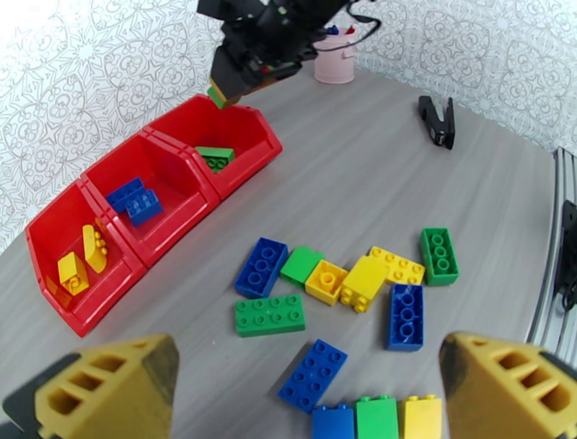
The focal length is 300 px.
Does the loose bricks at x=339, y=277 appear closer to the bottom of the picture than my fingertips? No.
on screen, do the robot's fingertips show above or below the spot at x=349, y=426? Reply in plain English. In the photo, the robot's fingertips are above the spot at x=349, y=426.
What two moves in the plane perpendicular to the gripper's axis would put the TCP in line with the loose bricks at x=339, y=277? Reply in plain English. The in-plane displacement from the gripper axis to the loose bricks at x=339, y=277 amounts to 3.6 cm right and 11.0 cm down.
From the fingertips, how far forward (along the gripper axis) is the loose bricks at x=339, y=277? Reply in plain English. The approach-axis offset between the TCP and the loose bricks at x=339, y=277 is 17.4 cm.
